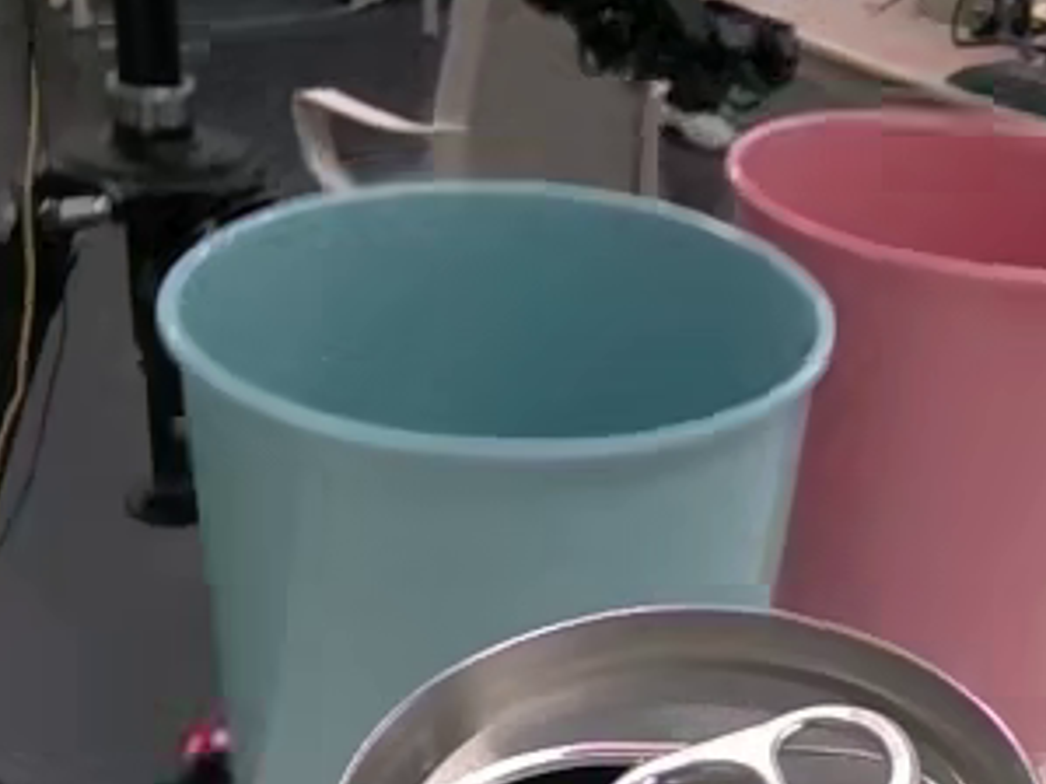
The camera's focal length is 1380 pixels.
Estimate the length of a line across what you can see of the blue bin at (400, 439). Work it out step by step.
Real span ≈ 14.1 cm
Opposite edges: (209, 585), (790, 492)
Apparent span = √((790 - 209)² + (585 - 492)²) = 588 px
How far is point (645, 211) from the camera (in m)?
0.41
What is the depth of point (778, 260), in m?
0.38
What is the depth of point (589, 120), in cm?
208.0
